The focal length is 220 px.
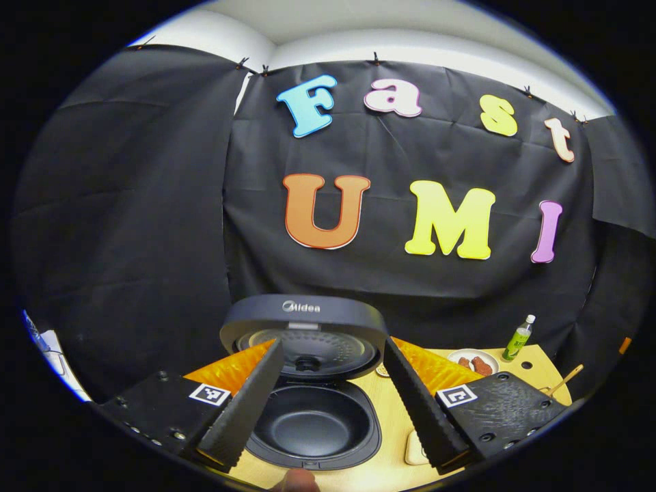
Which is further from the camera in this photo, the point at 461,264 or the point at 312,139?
the point at 312,139

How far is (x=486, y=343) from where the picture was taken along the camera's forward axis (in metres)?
0.645

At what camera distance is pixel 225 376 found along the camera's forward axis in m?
0.085

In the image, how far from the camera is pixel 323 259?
81.9 centimetres

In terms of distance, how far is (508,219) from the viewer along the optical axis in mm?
605

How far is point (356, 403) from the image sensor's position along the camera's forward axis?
26.9cm

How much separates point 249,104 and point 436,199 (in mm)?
970

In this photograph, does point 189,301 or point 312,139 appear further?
point 312,139

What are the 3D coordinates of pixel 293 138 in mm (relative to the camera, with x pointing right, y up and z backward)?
(-151, 513, -810)

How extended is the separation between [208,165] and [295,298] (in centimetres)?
80.9

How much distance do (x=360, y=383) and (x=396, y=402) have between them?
0.386ft

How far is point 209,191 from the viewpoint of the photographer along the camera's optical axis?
0.757 metres

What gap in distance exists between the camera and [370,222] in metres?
0.766

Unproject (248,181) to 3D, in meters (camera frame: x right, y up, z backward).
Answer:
(-0.331, 0.301, -0.824)

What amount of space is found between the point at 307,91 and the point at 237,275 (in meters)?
0.990

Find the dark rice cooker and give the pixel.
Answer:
(309, 428)

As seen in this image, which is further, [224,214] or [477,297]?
[224,214]

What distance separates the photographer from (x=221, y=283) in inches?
33.10
